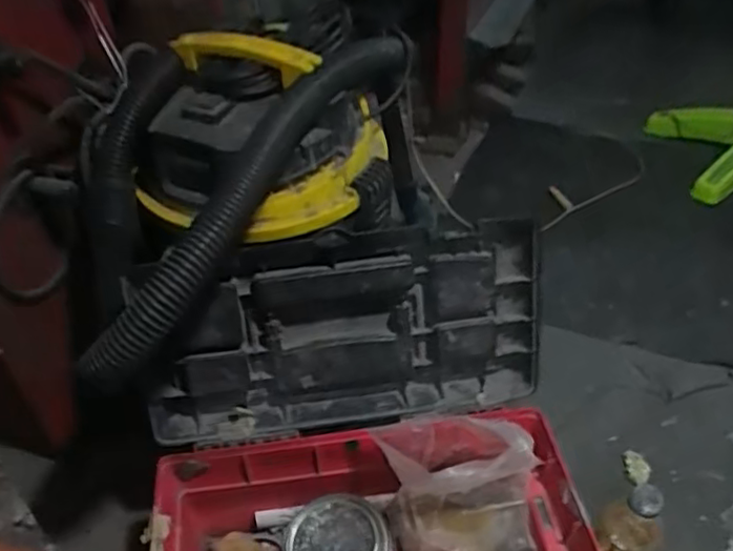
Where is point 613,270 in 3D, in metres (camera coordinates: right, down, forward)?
(0.419, -0.003, 1.178)

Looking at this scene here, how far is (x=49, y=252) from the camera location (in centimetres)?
76.4

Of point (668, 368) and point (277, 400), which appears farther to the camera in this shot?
point (668, 368)

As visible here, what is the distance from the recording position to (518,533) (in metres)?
0.681

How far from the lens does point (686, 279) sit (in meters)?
1.176

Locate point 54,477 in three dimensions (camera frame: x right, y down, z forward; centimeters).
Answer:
(-47.4, 30.6, 95.0)

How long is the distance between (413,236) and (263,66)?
238mm

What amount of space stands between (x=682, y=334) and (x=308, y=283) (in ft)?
2.168

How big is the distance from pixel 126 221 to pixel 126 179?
0.149 ft

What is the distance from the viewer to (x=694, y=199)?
4.271 ft

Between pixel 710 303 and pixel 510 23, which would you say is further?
pixel 510 23

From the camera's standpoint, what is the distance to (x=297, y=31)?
0.749m

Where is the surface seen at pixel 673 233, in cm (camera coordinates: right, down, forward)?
(55.1, -6.9, 126.4)

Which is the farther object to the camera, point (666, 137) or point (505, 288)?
point (666, 137)

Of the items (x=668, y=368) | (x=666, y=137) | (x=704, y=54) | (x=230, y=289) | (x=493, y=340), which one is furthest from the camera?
(x=704, y=54)

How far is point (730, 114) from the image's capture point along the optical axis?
57.67 inches

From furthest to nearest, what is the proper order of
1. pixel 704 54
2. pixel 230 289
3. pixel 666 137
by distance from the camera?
pixel 704 54 → pixel 666 137 → pixel 230 289

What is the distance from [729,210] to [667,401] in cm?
50.3

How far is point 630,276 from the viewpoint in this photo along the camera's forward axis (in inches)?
46.15

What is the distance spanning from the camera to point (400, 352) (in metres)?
0.732

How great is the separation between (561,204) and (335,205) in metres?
0.736

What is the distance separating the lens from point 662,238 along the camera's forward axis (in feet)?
4.120

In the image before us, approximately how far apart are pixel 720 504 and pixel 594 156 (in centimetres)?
75.7
